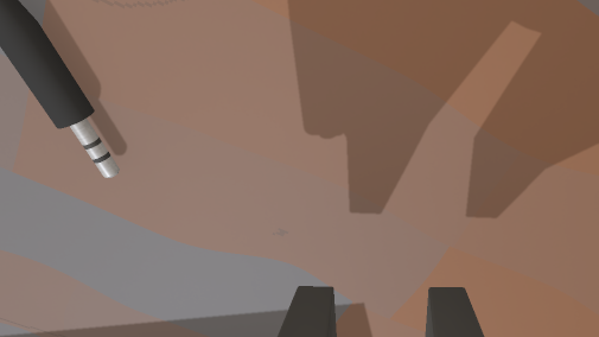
<question>Does reaching the plug mean moving the hand left or right? Reply in plain English.</question>
<answer>I'd say left.</answer>
<question>how far in front of the tool tip is the plug, along the approach
Answer in centimeters. Reply in plain English.</question>
<answer>1.6 centimetres more.</answer>
<question>Is the spot at pixel (x=466, y=120) on the left or right of the gripper as seen in the photo? Reply in plain English.</question>
<answer>Pretty sure it's right.</answer>
<question>Would the hand remain short of the spot at pixel (x=466, y=120) following a 1 centimetre forward move along its axis?</question>
<answer>Yes.</answer>
